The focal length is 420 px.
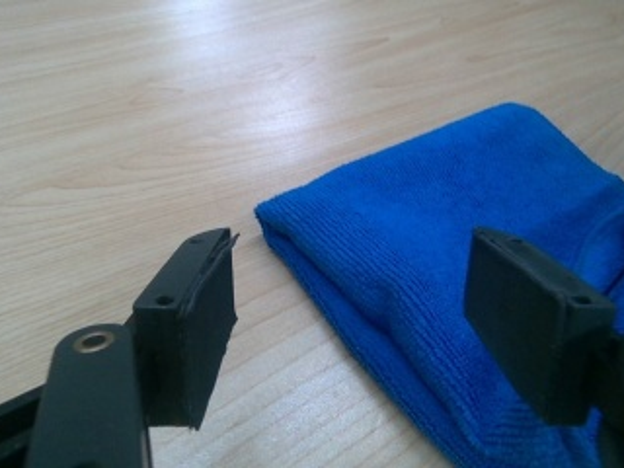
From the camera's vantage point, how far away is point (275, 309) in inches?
6.66

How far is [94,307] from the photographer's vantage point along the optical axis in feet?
0.53

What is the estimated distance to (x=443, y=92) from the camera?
288mm

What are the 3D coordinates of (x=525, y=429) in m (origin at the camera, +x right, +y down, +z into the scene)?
(0.064, 0.059, 0.126)

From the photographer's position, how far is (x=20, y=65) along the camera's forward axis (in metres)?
0.26

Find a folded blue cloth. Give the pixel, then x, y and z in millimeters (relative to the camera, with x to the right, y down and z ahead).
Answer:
(437,225), at (54, -4, 183)

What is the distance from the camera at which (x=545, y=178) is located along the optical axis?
210 mm

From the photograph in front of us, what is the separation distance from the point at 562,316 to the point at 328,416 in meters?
0.10

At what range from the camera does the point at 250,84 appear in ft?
0.89

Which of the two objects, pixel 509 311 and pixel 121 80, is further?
pixel 121 80

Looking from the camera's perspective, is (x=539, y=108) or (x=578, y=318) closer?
(x=578, y=318)

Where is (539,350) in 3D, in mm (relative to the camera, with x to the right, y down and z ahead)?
(40, 20, 75)

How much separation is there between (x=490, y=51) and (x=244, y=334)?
304mm

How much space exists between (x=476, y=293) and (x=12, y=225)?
0.620 feet

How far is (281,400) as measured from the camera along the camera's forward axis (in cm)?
14.6

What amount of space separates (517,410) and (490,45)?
308 millimetres

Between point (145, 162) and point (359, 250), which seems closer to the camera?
point (359, 250)

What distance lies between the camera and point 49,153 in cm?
21.2
